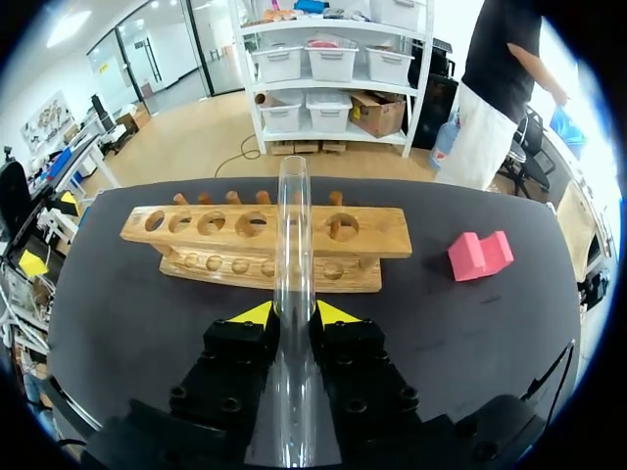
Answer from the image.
Operator: What's the depth of the wooden rack @ (265, 236) in this frame? A rough figure will do. Spell it out.
Robot: one hundred twenty-eight millimetres
Operator: Is pixel (459, 278) at less than 300 millimetres from the camera?
Robot: yes
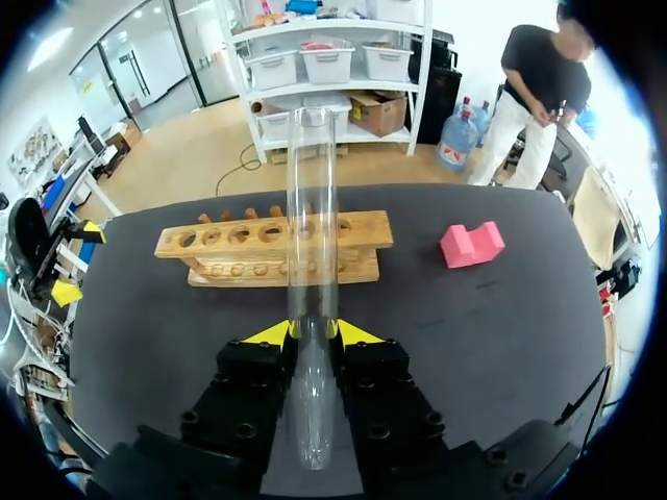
Operator: What's the depth of the test tube @ (312, 208) in this frame? A rough figure will do. Spell it out.
Robot: ninety-seven millimetres
Operator: Is pixel (158, 382) at less than 75 millimetres from the camera?
Robot: no
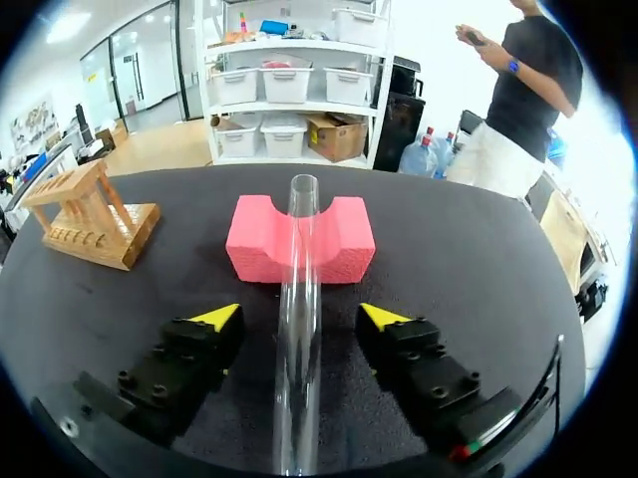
Operator: What's the depth of the black table @ (478, 259) in this frame? A rough figure will do. Spell it out.
Robot: one hundred fifty millimetres
Operator: Is the pink foam block @ (344, 244) at less than 40 millimetres from the camera?
Robot: no
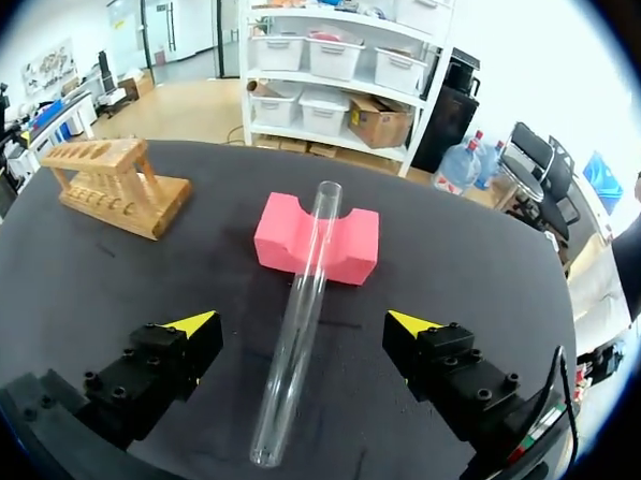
Operator: What's the depth of the pink foam block @ (355, 242) in this frame? A rough figure will do. Spell it out.
Robot: one hundred forty-three millimetres
Operator: Is pixel (275, 251) at less than 67 millimetres from the camera?
Robot: no
